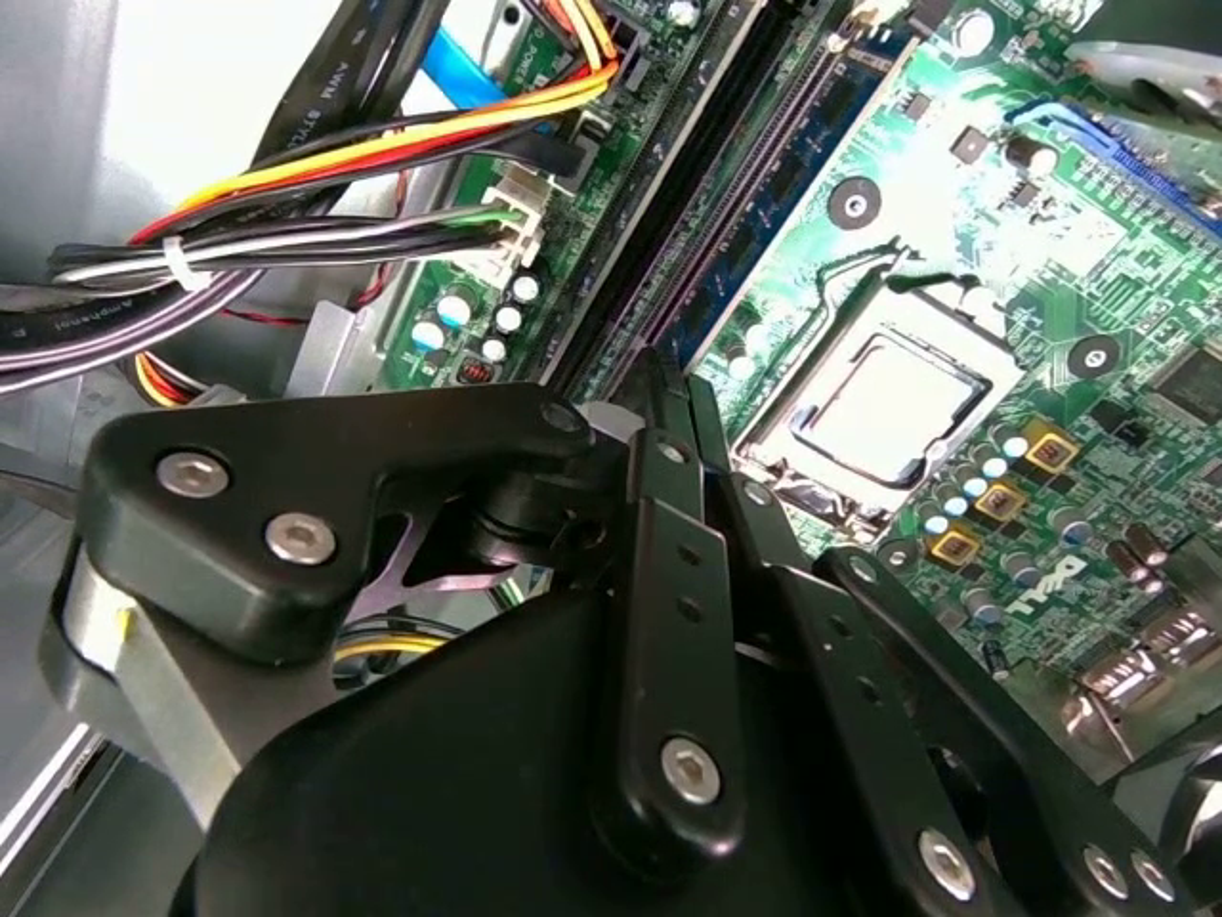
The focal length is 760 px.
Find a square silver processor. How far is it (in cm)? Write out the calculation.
Location: (913, 363)
Opposite edges: (799, 505), (976, 287)
Span in the image = √((976 − 799)² + (505 − 287)²) = 281 px
True span ≈ 7.2 cm
Distance = focal length × true span ÷ span in the image = 760 × 7.2 ÷ 281 = 19.5 cm
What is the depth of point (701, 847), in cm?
5.9
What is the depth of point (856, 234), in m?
0.174
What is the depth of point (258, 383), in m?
0.218
